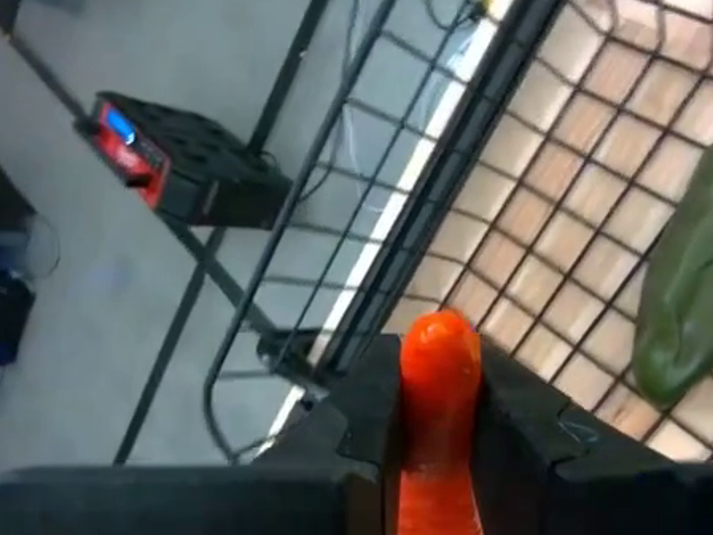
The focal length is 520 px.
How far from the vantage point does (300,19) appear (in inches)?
59.38

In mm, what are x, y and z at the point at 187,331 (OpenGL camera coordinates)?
(-585, -224, -1821)

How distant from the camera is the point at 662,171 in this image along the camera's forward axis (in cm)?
23.9

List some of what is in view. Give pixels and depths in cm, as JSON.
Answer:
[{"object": "carrot", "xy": [435, 438], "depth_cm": 8.6}]

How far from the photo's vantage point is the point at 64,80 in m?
2.398

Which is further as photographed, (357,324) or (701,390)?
(357,324)

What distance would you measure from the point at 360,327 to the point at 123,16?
2.246 meters

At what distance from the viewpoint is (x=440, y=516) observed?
3.76 inches

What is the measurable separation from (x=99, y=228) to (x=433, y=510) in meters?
2.379

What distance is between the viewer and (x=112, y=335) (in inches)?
84.27

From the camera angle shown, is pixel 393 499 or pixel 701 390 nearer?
pixel 393 499

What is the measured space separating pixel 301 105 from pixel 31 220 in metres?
1.845

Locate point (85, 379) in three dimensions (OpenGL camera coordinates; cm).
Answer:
(-117.1, -48.6, -228.4)

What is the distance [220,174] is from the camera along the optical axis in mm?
1303

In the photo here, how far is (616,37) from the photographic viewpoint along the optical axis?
0.823 ft

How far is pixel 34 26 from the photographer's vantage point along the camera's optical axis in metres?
2.583

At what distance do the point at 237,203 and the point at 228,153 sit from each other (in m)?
0.204

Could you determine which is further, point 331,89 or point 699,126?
point 331,89
